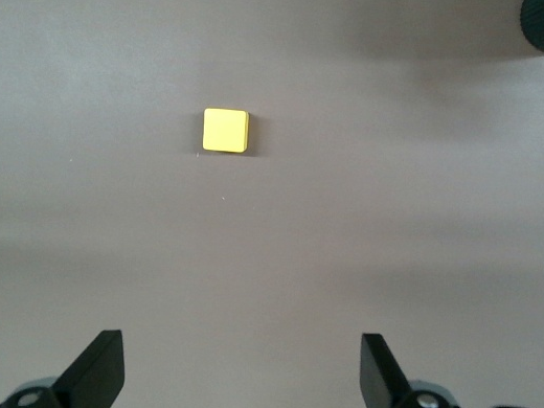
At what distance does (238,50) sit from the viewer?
1.678 feet

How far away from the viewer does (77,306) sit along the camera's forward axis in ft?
1.918

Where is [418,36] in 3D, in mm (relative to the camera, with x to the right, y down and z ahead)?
(185, -212, 503)

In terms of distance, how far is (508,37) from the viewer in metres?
0.501

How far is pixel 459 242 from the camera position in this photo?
0.554m

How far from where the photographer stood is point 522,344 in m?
0.581

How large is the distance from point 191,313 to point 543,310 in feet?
1.637

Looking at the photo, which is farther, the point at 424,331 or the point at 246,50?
the point at 424,331

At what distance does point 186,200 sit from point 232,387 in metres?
0.289

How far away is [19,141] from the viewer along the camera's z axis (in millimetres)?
540

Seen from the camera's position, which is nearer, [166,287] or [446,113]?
[446,113]

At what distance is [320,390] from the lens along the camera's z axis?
1.976 ft

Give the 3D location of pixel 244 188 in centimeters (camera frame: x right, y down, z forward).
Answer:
(-3.7, -2.1, 54.6)

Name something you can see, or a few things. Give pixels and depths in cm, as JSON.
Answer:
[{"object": "block", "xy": [225, 129], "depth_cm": 48.1}]

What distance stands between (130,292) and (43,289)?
127 millimetres

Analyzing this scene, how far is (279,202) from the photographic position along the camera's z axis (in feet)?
1.800

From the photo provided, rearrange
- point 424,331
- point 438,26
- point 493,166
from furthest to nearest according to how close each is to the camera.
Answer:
point 424,331, point 493,166, point 438,26

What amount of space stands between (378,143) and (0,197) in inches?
20.48
